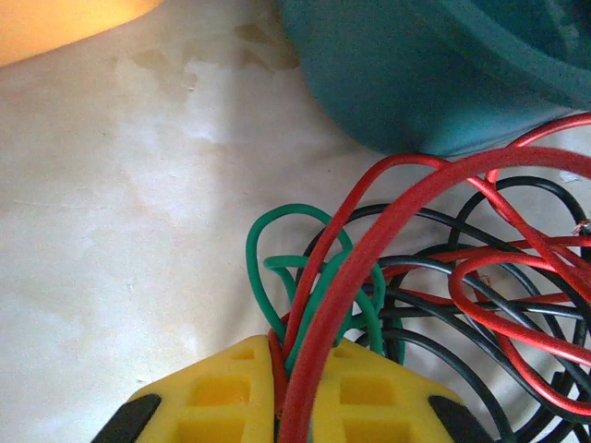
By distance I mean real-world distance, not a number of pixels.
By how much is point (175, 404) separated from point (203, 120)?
0.280ft

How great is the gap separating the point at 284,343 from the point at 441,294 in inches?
2.64

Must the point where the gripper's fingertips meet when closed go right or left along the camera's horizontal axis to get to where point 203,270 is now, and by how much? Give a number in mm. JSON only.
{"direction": "left", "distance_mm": 26}

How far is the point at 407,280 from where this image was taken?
123mm

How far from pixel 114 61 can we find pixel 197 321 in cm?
8.5

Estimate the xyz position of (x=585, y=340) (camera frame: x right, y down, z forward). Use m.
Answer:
(0.104, 0.040, 0.126)

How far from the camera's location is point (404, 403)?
6.1 centimetres

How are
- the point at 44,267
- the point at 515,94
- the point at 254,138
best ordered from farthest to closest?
1. the point at 254,138
2. the point at 44,267
3. the point at 515,94

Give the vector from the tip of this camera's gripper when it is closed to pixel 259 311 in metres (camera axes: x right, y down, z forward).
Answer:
(-0.010, -0.008, 0.015)

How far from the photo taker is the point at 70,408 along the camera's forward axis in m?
0.092

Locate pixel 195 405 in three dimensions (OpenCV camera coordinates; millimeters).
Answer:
(-16, 31, 62)

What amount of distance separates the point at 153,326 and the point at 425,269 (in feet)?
0.293

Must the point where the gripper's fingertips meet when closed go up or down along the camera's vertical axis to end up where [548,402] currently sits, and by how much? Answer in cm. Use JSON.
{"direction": "down", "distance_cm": 1.8}

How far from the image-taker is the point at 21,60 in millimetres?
107

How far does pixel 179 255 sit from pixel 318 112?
0.222 feet

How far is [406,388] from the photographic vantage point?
0.065 metres

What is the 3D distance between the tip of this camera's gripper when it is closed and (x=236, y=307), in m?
0.023

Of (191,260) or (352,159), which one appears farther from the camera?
(352,159)

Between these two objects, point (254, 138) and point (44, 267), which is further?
point (254, 138)

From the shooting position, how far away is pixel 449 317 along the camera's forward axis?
0.353ft

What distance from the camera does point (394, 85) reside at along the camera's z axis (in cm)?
8.9

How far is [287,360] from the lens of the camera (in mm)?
77

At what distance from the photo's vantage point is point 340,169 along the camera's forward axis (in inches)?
4.93

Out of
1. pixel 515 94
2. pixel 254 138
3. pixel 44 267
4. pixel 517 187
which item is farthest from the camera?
pixel 517 187

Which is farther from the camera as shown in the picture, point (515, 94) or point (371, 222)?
point (371, 222)

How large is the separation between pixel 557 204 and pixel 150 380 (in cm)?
16.3

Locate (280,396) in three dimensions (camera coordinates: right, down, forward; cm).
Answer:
(-0.2, 3.1, 6.5)
